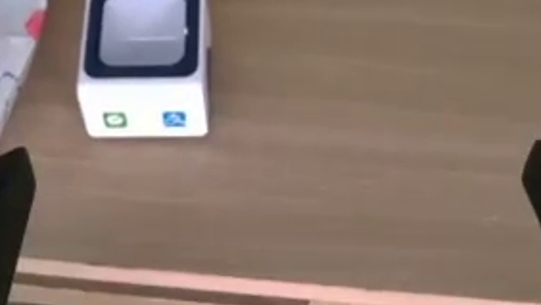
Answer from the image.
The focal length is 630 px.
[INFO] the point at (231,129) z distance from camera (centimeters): 49.9
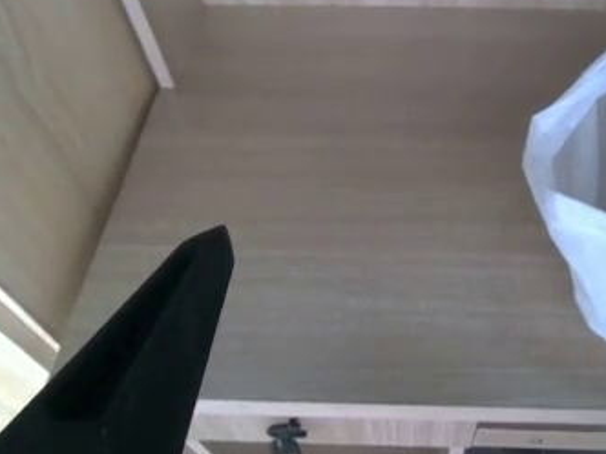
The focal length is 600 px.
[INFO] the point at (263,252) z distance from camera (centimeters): 50.0
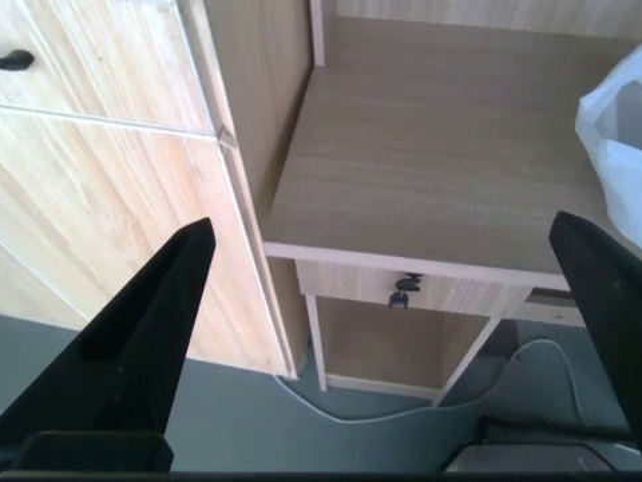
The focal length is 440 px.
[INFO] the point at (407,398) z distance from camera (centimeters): 106.9
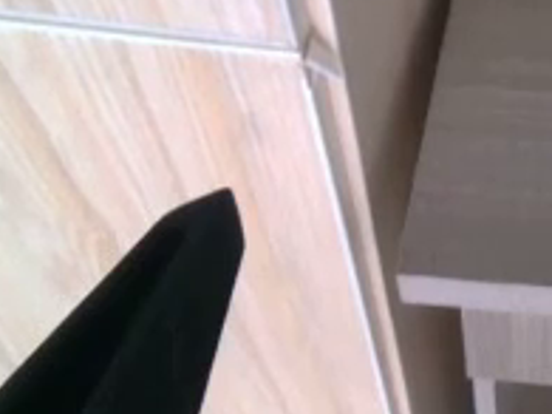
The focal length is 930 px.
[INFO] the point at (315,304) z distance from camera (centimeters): 60.7
